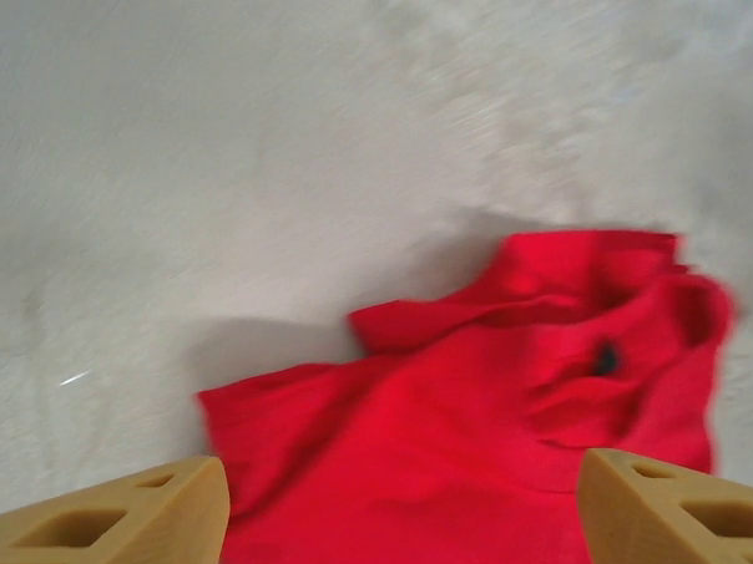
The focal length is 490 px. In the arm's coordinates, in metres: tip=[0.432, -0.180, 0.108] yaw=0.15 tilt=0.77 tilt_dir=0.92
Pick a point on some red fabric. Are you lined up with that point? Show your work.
Red fabric: at (403, 472)
Spot straight below the gripper: (278, 418)
Error right in the picture ≈ 0.043 m
Error up in the picture ≈ -0.023 m
Picture right, in the arm's axes = (cos(yaw), sin(yaw)) = (cos(0.15), sin(0.15)) = (0.989, 0.149)
Picture up, in the arm's axes = (-sin(yaw), cos(yaw)) = (-0.149, 0.989)
Move = error right · picture right + error up · picture up = 0.043 · (0.989, 0.149) + (-0.023) · (-0.149, 0.989) = (0.046, -0.016) m
Target = tip + move = (0.432, -0.180) + (0.046, -0.016) = (0.478, -0.196) m
Distance to move = √(0.046² + (-0.016)²) = 0.049 m
Lined up (within 0.02 m)? 0.049 ≥ 0.02, so no
